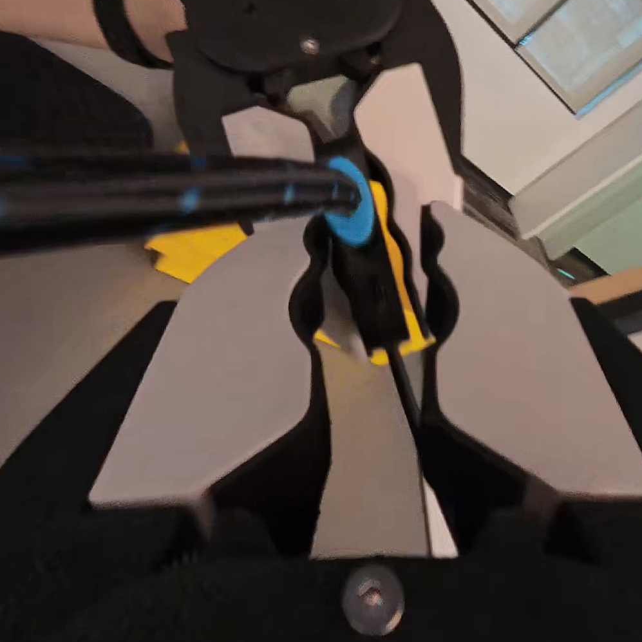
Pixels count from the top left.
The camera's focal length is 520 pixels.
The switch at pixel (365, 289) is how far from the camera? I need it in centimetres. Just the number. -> 14.6
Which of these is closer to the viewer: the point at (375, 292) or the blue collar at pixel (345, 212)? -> blue collar at pixel (345, 212)
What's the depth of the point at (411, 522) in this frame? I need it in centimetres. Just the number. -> 51.5
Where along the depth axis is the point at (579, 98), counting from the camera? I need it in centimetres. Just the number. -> 309.0
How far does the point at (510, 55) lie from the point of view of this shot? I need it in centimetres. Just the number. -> 281.5
